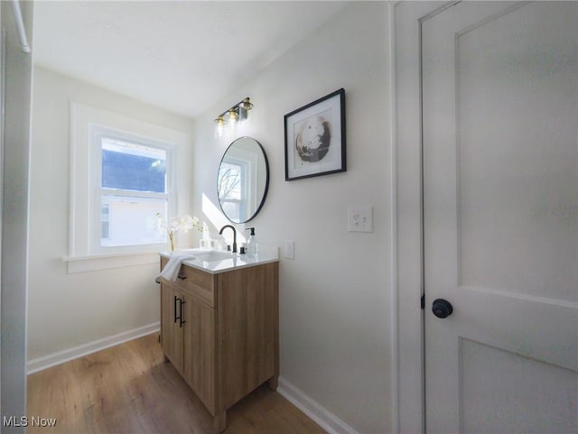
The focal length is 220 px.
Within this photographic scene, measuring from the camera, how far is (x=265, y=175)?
5.41 ft

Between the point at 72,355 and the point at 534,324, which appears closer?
the point at 534,324

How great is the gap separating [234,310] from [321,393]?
71 centimetres

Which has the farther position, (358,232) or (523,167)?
(358,232)

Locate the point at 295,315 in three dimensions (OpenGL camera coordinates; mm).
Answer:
(44, -647, -1452)

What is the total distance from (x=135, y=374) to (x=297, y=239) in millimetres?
1605

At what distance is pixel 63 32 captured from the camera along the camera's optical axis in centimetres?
140

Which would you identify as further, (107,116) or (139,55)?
(107,116)

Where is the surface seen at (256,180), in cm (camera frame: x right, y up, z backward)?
(-25, 29, -172)

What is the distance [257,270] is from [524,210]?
4.12 ft

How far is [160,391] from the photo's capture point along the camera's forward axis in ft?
4.93

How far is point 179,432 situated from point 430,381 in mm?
1330

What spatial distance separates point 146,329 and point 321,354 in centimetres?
193

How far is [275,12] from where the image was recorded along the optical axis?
4.12 ft

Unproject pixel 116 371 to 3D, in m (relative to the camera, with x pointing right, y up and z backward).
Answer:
(-1.33, -1.19, -1.70)

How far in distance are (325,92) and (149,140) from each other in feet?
6.32

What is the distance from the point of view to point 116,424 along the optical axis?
1.26 m

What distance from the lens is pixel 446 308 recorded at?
2.87ft

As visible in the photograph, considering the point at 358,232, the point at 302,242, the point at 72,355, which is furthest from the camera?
the point at 72,355

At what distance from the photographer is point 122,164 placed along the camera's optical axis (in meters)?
2.16

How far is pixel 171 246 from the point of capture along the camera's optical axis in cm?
235

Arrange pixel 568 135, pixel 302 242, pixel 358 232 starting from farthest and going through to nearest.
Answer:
pixel 302 242 → pixel 358 232 → pixel 568 135

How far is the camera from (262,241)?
168cm
